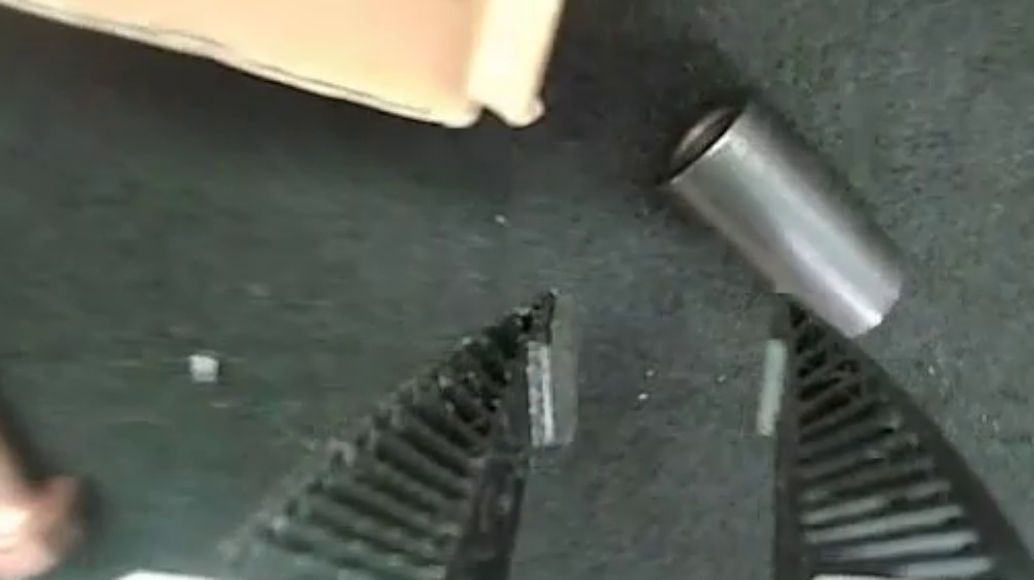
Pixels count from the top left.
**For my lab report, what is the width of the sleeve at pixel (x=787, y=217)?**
About 1.8 cm.

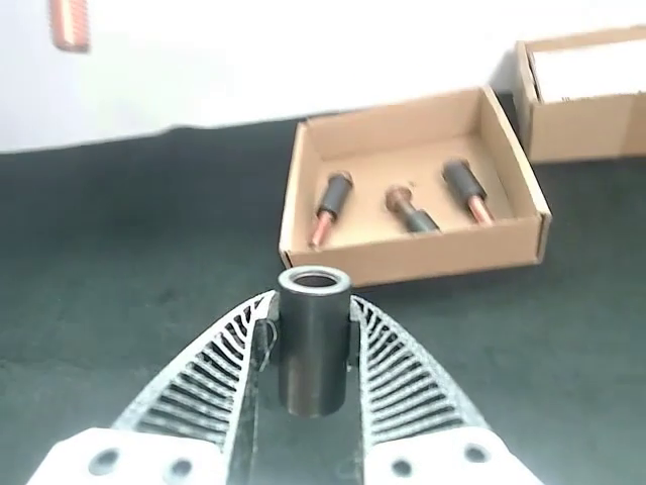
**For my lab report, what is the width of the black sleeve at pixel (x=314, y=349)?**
About 1.9 cm.

